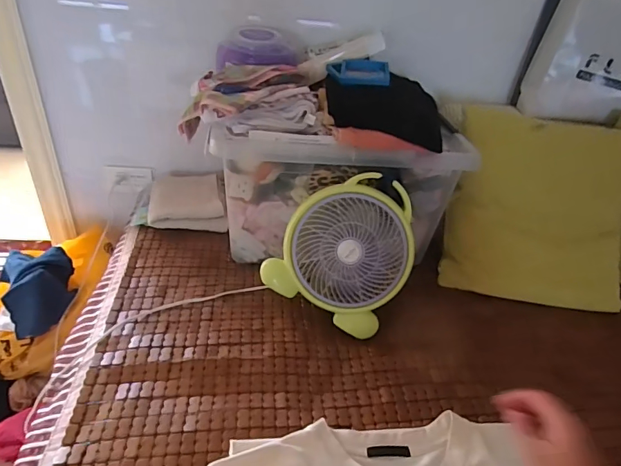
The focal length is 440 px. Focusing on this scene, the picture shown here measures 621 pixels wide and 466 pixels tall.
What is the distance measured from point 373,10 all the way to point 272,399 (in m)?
1.355

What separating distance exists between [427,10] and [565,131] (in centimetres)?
73.1

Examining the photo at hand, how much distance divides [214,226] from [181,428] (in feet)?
1.553

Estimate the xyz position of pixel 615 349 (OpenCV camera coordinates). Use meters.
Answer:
(0.586, 0.224, 0.842)

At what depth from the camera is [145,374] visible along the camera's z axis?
2.154 feet

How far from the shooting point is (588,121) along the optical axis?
3.307 ft

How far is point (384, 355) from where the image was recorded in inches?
28.95

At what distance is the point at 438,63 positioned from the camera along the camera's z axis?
58.20 inches

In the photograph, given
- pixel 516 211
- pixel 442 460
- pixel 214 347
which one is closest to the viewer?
pixel 442 460

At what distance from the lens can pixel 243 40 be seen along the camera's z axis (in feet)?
3.055

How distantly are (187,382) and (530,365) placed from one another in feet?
1.827

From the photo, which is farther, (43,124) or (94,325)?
(43,124)

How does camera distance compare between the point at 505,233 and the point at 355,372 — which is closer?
the point at 355,372

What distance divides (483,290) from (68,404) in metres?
0.903

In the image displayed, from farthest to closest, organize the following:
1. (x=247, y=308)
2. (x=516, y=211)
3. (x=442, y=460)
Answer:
1. (x=516, y=211)
2. (x=247, y=308)
3. (x=442, y=460)

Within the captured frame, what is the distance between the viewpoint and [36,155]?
1.065 meters

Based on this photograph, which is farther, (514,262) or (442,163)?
(514,262)

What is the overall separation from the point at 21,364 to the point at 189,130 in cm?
61.6

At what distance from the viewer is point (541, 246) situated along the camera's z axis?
103.3 cm

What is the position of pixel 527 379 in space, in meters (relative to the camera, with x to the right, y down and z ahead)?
(0.350, 0.236, 0.708)

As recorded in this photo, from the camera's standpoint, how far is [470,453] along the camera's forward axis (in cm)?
58.5

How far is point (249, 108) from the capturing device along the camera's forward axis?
758mm

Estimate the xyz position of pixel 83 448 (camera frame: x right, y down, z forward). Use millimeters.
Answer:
(-295, 280, 570)
